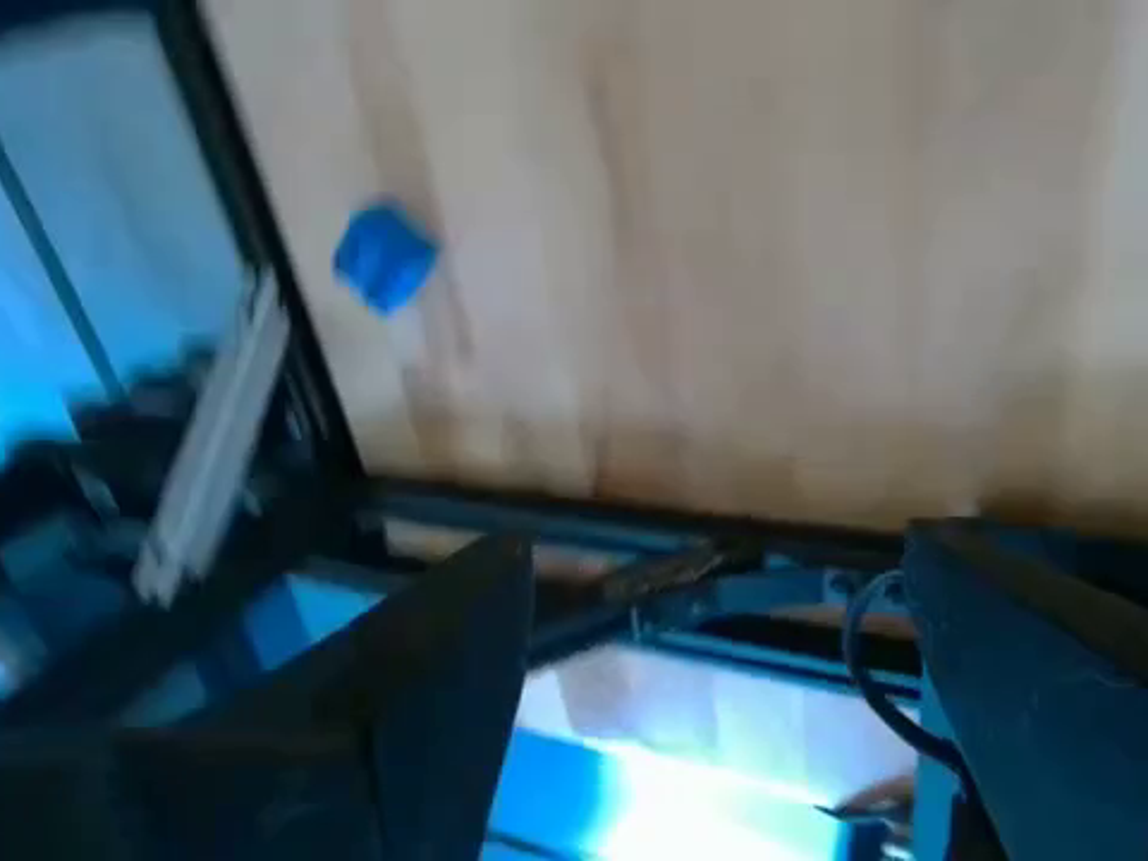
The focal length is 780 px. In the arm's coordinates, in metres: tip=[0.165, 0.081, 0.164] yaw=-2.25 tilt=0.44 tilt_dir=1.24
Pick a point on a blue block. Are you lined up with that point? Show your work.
Blue block: at (386, 252)
Where the gripper would land: (905, 240)
Error right in the image: about -0.202 m
Error up in the image: about -0.022 m
Image right, in the arm's axes = (cos(yaw), sin(yaw)) = (cos(-2.25), sin(-2.25)) = (-0.628, -0.778)
Image up, in the arm's axes = (-sin(yaw), cos(yaw)) = (0.778, -0.628)
Move = error right * image right + error up * image up = -0.202 * (-0.628, -0.778) + (-0.022) * (0.778, -0.628) = (0.110, 0.171) m
Goal = tip + move = (0.165, 0.081) + (0.110, 0.171) = (0.275, 0.252) m
Length of the move = sqrt(0.110^2 + 0.171^2) = 0.203 m
Lined up (within 0.02 m)? 0.203 >= 0.02, so no
